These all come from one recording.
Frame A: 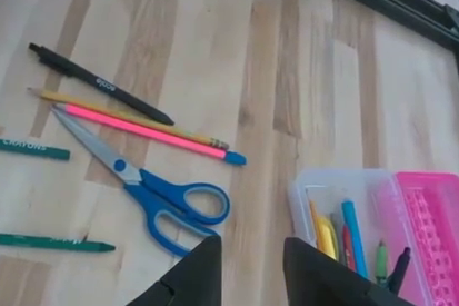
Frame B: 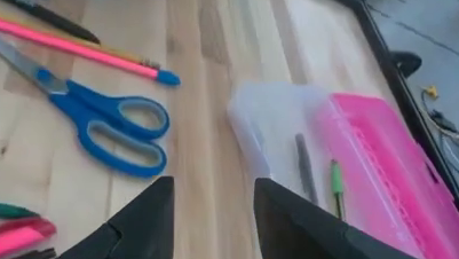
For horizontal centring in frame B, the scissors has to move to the right.
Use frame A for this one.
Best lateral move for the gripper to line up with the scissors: left.
